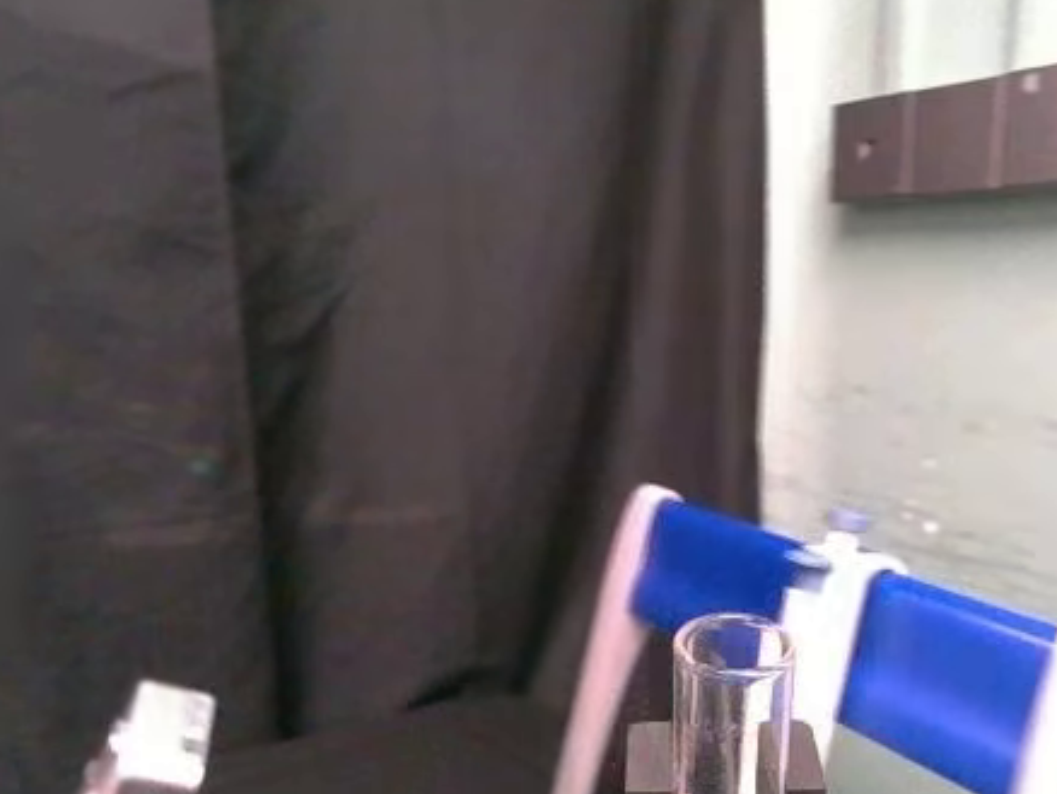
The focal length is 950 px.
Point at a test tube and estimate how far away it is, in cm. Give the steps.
Position in the image: (749, 701)
Edge pixels: (674, 779), (784, 782)
Span in the image = √((784 − 674)² + (782 − 779)²) = 110 px
Real span ≈ 1.6 cm
Depth = focal length × real span / span in the image = 950 × 1.6 / 110 = 13.8 cm
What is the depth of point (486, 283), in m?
0.830
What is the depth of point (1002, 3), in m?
0.751
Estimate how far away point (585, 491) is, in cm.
92.0
